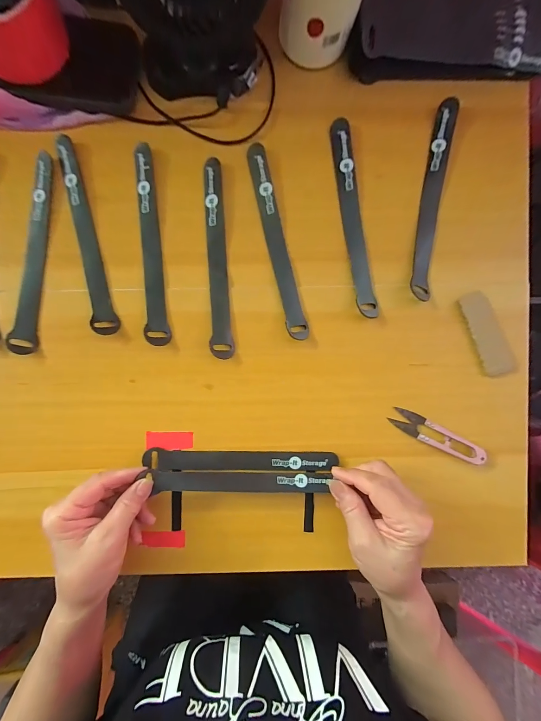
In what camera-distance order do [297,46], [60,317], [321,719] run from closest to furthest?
[321,719] < [60,317] < [297,46]

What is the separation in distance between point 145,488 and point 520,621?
1293mm

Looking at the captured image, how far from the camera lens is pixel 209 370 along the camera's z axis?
1.011 ft

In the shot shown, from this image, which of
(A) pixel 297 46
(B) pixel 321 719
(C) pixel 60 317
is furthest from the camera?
(A) pixel 297 46

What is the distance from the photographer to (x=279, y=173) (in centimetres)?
34.0

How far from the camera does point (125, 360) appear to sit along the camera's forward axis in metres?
0.297

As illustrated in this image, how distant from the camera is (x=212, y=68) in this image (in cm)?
33.2

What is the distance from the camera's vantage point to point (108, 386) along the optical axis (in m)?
0.297

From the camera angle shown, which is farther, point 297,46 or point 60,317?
point 297,46

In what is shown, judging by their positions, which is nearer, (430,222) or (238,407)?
(238,407)

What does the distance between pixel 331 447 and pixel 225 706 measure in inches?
9.13

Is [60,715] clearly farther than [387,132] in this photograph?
No

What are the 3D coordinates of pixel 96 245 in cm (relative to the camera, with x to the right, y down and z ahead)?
(-18.0, -11.3, 31.5)

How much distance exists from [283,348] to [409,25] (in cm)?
32.3

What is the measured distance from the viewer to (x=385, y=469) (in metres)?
0.279

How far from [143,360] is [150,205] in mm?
157

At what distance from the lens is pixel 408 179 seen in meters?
0.355

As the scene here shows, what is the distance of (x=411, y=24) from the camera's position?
35.4 centimetres

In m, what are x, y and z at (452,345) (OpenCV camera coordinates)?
(0.183, -0.010, 0.337)

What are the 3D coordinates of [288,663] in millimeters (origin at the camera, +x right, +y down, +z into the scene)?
(16, 274, 239)

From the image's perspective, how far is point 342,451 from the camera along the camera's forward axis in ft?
1.027

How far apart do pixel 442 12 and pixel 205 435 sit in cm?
46.6

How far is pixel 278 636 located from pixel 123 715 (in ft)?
0.707
